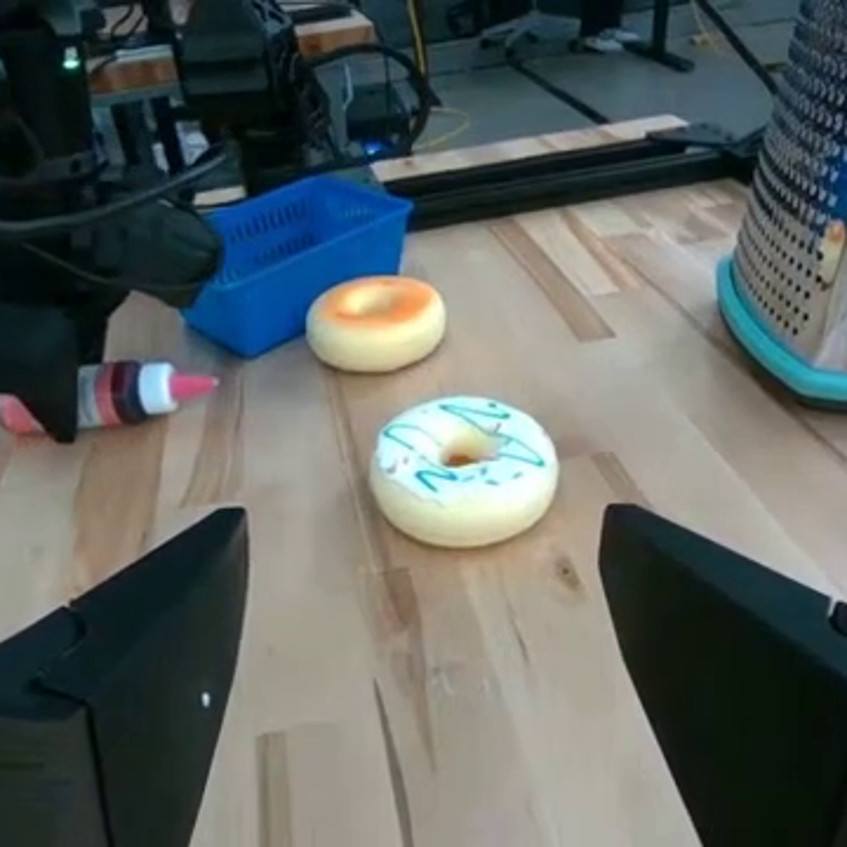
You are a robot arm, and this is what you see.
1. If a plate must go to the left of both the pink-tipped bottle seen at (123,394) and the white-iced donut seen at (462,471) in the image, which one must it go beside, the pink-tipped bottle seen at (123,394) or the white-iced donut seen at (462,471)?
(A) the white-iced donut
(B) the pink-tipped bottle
B
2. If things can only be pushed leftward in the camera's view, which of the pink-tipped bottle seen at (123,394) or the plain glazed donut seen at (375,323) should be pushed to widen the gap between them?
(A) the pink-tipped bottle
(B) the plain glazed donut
A
